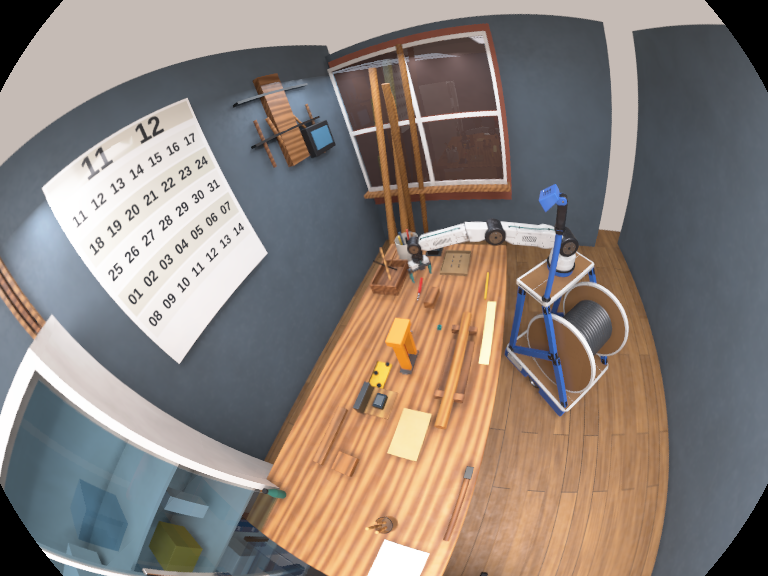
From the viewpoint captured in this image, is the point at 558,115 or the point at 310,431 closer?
the point at 310,431

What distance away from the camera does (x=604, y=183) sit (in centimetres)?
184.2

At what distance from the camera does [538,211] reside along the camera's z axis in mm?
2428

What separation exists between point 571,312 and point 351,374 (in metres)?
1.365

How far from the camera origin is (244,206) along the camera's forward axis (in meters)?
1.525

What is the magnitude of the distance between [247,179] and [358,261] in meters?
1.625

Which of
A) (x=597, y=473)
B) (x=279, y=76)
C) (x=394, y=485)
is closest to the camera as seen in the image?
(x=394, y=485)

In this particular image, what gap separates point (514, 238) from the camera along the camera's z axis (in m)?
1.190

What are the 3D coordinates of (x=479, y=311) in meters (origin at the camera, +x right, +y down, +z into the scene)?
(0.523, 0.129, 1.354)

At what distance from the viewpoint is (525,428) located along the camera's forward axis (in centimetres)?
141.7

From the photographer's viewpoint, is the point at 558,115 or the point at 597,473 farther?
the point at 558,115

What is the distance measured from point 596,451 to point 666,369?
3.087ft

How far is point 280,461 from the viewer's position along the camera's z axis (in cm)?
99.5

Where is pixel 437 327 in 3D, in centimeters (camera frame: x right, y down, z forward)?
(28.1, 20.8, 133.5)

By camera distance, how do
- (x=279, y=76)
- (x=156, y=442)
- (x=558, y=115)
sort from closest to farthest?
1. (x=156, y=442)
2. (x=279, y=76)
3. (x=558, y=115)

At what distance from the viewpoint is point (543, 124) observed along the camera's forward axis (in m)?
1.769

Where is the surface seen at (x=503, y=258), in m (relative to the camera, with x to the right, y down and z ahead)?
(0.794, -0.196, 1.596)

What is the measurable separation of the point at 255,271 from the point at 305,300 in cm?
59.5

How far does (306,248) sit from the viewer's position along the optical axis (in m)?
2.142

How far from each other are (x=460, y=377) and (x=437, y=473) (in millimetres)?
440

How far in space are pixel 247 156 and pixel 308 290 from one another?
4.009ft

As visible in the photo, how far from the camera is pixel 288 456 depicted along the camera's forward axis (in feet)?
3.315

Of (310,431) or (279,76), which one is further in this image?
(279,76)
